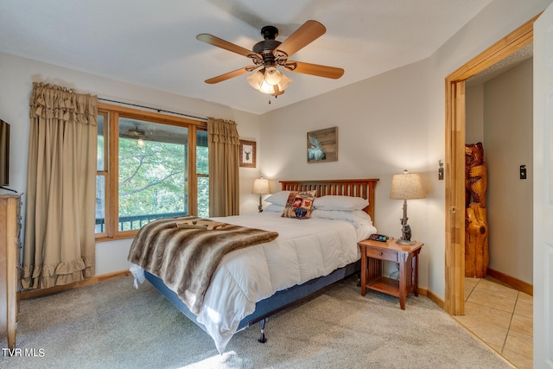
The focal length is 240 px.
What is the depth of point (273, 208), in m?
3.889
